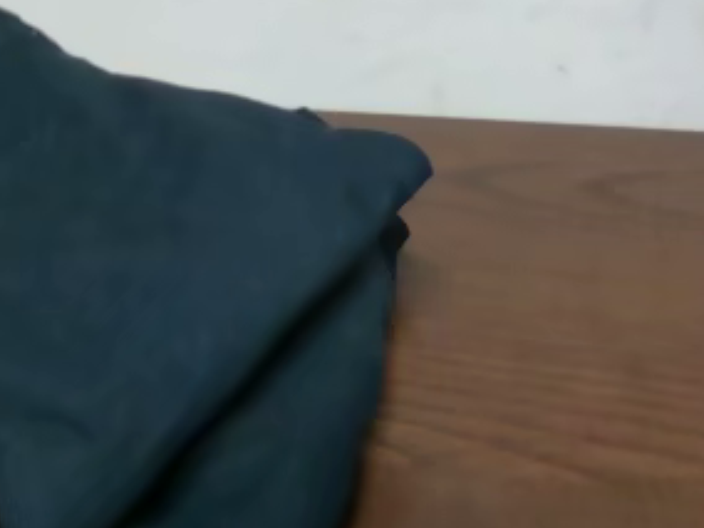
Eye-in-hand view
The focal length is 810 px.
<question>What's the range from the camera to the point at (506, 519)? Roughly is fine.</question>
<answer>30 cm</answer>
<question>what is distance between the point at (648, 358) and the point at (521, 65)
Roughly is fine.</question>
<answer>28 cm</answer>
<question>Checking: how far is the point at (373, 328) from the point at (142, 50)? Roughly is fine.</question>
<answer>40 cm</answer>
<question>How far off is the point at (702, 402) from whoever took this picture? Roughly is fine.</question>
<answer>35 cm</answer>
